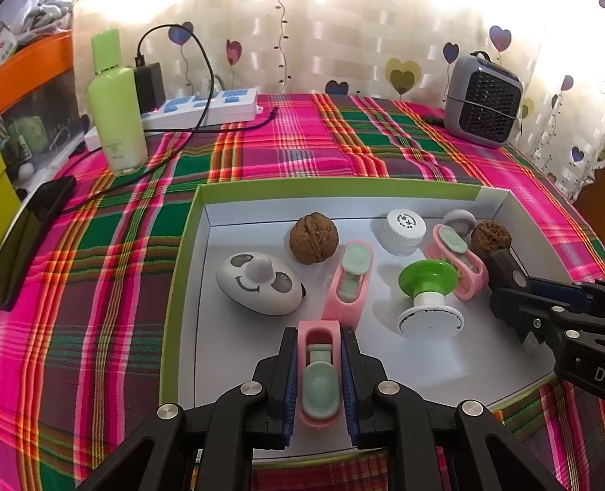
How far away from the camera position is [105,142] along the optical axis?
0.202 meters

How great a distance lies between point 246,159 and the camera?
24.2cm

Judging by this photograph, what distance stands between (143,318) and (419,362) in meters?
0.152

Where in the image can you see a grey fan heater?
(483, 97)

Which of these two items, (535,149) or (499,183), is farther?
(535,149)

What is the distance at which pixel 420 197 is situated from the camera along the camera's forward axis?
17.8cm

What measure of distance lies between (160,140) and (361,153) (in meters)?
0.234

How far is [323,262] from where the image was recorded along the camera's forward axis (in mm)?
162

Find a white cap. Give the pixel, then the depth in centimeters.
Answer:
(403, 230), 15.8 centimeters

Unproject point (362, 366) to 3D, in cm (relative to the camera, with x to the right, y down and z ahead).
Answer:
(2.0, 4.1, 8.5)

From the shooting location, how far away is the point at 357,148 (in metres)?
0.266

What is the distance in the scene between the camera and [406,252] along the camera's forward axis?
16.5 cm

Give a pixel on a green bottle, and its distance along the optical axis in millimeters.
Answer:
(116,106), 184 millimeters

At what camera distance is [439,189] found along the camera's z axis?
0.570 ft

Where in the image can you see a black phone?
(25, 243)

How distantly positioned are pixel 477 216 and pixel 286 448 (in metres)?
0.218

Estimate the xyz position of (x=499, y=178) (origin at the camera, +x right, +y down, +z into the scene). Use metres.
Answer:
(0.239, -0.088, 0.266)

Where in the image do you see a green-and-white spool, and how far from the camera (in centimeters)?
(427, 301), 11.6 centimeters

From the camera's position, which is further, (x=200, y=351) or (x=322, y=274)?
(x=322, y=274)

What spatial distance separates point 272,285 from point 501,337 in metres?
0.141

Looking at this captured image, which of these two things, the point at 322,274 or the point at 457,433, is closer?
the point at 457,433

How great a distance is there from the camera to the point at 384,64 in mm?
413
